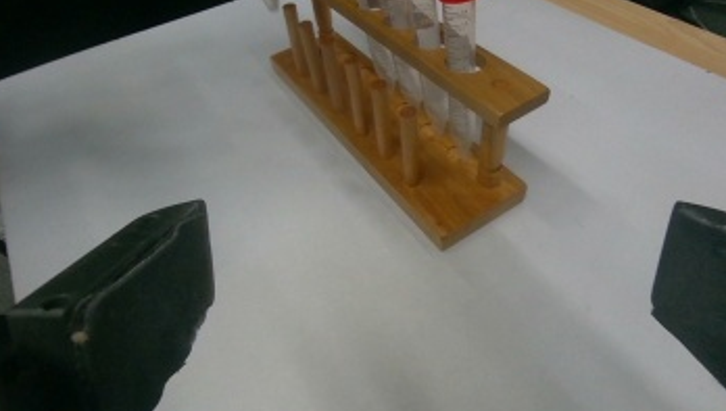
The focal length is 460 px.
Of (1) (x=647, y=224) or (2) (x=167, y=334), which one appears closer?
(2) (x=167, y=334)

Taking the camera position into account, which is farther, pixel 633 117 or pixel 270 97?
pixel 270 97

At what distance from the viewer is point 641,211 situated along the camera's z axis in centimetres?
27.1

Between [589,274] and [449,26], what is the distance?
0.15m

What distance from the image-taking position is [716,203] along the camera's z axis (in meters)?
0.27

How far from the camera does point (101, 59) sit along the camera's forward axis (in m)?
0.45

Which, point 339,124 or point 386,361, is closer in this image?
point 386,361

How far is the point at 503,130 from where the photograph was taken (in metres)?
0.24

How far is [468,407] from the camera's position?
0.21m

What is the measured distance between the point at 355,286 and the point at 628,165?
20.0 centimetres

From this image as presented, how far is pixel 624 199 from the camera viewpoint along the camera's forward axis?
27.8 cm

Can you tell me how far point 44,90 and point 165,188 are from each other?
20.1 cm

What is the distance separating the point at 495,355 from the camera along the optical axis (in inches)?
8.88

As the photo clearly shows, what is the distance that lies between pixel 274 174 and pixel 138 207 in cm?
9.3

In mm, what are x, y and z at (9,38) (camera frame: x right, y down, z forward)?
(-707, -335, 929)

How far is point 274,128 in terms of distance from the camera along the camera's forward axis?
1.173 ft

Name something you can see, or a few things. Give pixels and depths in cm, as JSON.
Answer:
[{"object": "rack", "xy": [434, 165], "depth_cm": 29.2}]

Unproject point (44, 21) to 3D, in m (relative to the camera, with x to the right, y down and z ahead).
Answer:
(-0.628, -0.364, 0.913)
